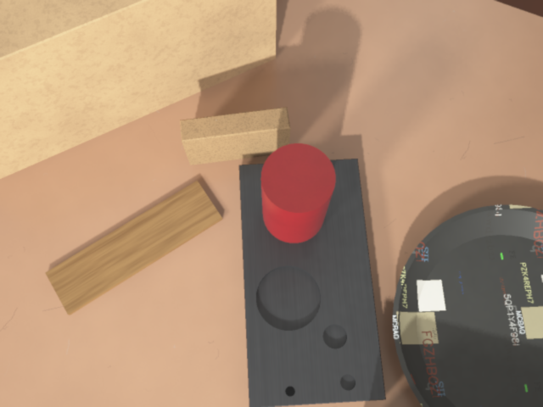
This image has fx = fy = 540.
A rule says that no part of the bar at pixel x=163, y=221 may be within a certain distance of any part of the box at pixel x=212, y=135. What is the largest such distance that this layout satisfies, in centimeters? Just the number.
1.3
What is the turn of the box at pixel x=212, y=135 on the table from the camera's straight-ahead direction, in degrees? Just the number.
82
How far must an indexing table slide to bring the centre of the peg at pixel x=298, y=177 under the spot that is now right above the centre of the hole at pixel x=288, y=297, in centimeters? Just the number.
5.6
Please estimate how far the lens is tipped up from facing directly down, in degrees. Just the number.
18
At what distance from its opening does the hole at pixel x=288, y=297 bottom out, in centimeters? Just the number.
0.4
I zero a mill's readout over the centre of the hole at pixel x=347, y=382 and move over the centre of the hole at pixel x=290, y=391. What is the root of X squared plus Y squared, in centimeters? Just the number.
3.5
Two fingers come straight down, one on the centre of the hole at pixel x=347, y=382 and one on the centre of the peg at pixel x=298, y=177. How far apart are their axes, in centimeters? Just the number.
11.2
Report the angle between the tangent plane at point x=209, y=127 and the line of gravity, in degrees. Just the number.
90
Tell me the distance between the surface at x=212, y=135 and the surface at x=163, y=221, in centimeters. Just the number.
7.0
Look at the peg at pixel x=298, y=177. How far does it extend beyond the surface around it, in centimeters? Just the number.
6.7
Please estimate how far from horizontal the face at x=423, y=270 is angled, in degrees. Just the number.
36
